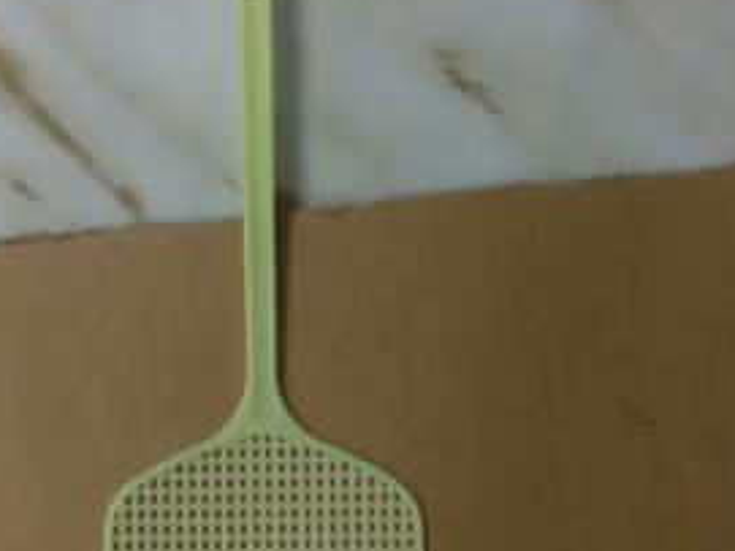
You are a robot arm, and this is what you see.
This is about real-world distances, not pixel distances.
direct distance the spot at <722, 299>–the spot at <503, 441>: 0.089 metres
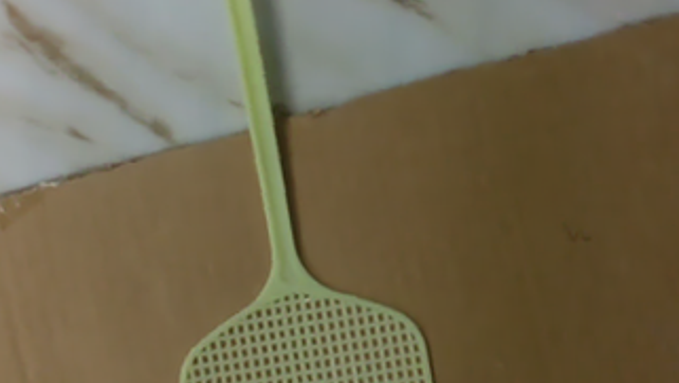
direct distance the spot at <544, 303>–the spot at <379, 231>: 0.079 metres
